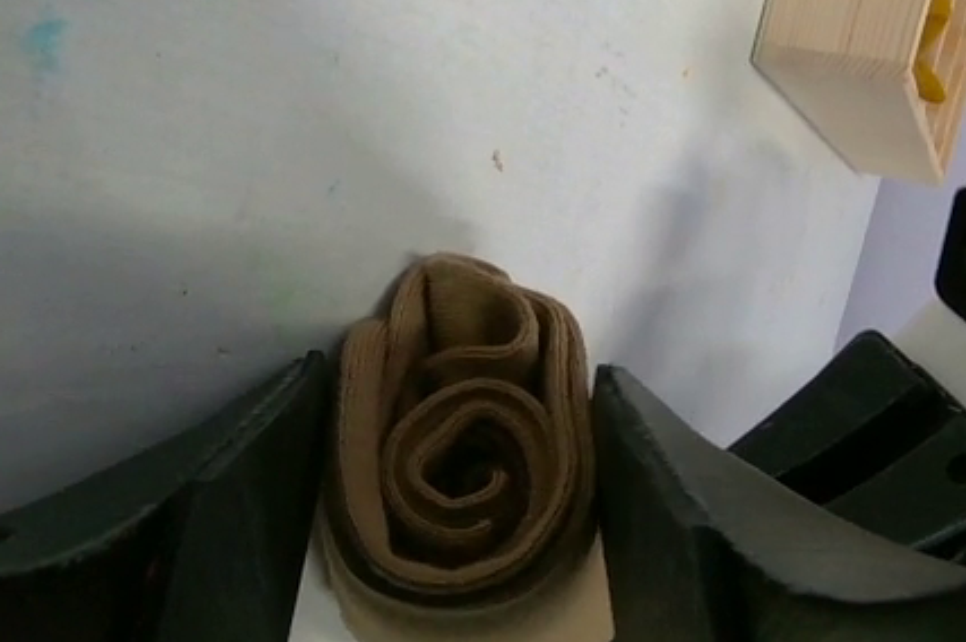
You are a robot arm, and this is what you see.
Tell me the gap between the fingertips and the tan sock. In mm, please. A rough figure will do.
24 millimeters
